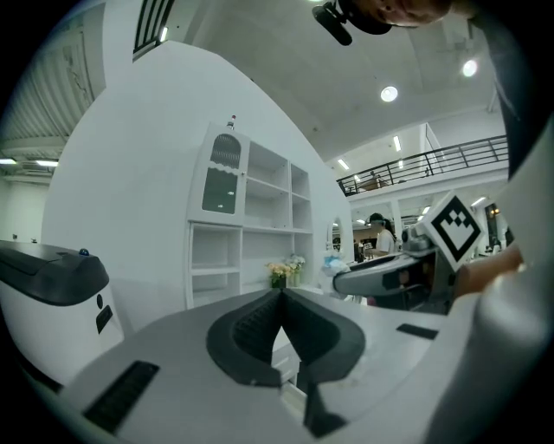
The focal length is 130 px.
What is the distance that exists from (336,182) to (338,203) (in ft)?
1.507

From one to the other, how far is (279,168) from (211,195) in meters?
0.763

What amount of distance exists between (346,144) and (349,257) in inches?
170.49

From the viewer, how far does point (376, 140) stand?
381.3 cm

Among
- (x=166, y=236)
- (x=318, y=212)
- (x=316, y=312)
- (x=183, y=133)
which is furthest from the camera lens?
(x=318, y=212)

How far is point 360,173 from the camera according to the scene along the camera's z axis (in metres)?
4.225

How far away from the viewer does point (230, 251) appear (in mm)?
851

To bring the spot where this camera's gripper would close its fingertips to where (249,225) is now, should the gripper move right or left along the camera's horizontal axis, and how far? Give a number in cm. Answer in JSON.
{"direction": "left", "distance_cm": 18.7}

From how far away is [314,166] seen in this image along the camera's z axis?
189.4 centimetres

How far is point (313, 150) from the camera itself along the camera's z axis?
1.990m

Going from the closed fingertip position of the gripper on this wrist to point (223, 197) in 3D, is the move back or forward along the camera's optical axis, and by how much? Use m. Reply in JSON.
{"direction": "forward", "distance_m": 0.584}

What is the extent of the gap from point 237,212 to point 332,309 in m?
0.731

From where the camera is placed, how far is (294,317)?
85mm

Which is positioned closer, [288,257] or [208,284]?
[208,284]

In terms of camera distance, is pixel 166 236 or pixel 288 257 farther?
pixel 288 257

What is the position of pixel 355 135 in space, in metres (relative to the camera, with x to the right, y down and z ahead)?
(2.822, -3.198, 3.883)

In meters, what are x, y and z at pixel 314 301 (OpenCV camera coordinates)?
(0.025, 0.056, 0.082)

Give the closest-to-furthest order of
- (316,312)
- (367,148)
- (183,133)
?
(316,312)
(183,133)
(367,148)

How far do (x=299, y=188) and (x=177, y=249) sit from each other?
46.72 inches

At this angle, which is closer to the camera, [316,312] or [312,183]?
[316,312]

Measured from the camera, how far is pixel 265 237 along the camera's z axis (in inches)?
45.57

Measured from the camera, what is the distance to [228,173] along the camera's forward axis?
73.0 centimetres

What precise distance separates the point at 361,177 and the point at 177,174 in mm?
5264

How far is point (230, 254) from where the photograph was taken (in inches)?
33.28

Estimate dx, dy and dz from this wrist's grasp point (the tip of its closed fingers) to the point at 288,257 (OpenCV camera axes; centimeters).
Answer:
(8.7, 27.6, 110.4)

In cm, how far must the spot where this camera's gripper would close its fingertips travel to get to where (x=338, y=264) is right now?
7.5

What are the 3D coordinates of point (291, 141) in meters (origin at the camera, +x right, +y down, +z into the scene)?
(0.170, -1.091, 1.596)
